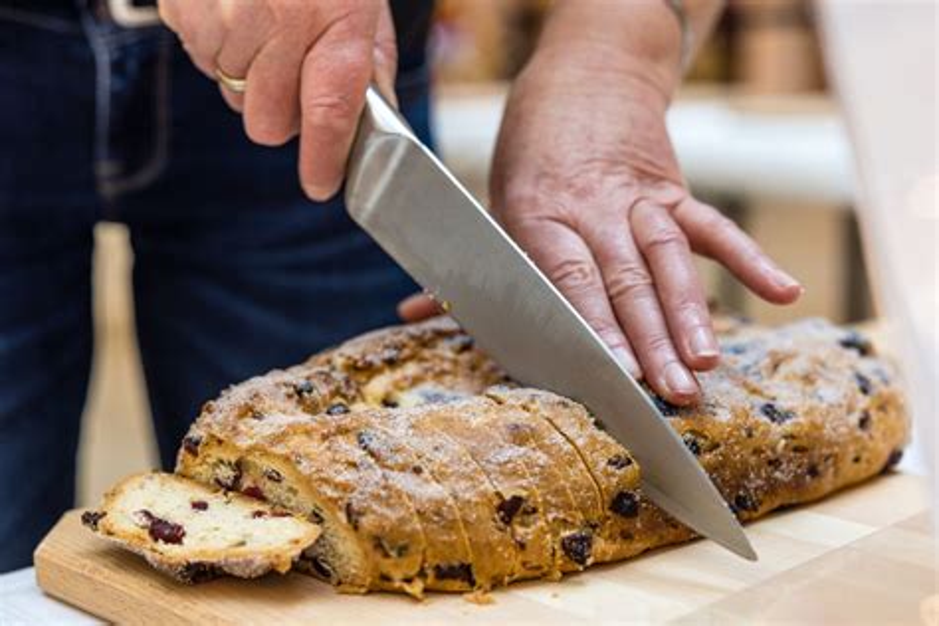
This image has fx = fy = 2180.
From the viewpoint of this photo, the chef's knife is 755 mm away.
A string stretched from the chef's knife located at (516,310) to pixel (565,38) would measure 159 mm.
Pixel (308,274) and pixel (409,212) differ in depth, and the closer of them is pixel (409,212).
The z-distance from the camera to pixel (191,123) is 961 mm.
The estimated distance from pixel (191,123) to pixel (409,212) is 228 mm.
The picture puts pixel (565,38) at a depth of 869 mm.
